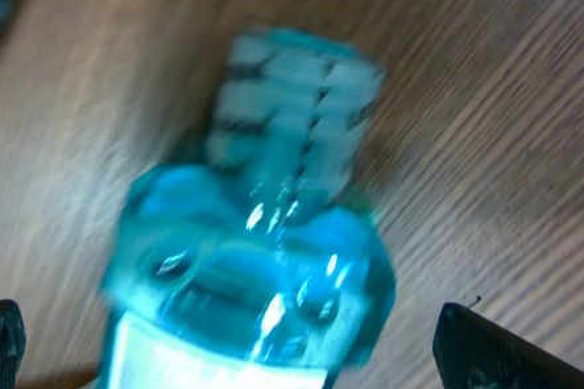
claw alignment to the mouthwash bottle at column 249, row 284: 5 millimeters to the right, 7 millimeters up
